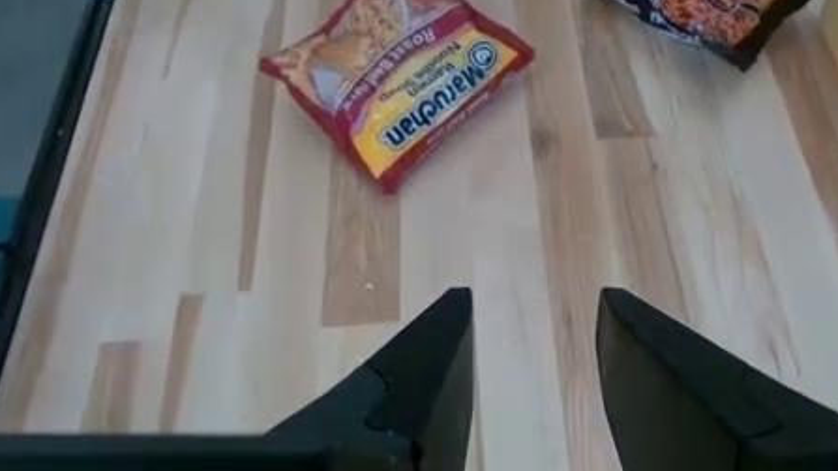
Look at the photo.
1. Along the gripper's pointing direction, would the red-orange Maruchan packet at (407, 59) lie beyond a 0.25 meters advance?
Yes
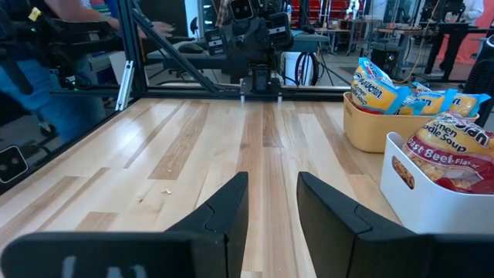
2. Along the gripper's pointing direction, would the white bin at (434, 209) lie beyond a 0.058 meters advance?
Yes
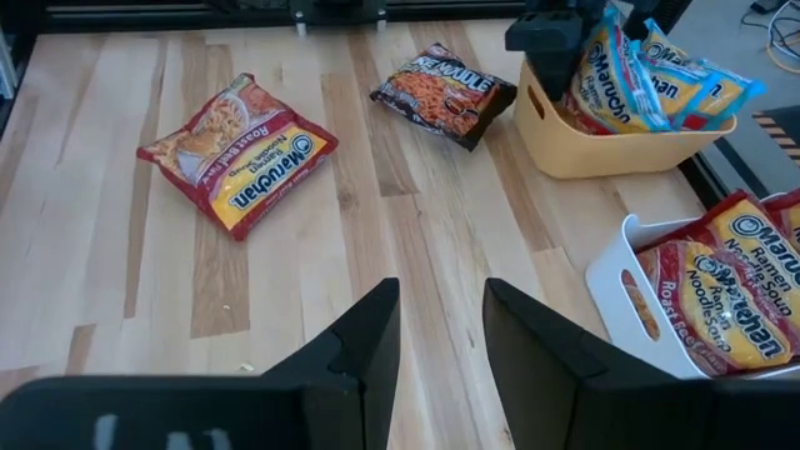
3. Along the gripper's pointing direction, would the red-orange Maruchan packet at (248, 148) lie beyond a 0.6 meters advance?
No
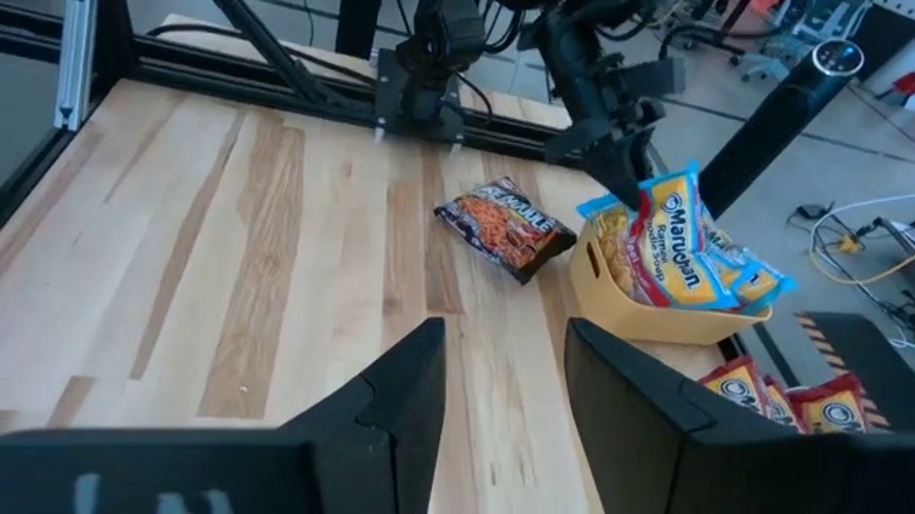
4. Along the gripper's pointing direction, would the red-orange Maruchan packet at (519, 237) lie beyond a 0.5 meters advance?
No
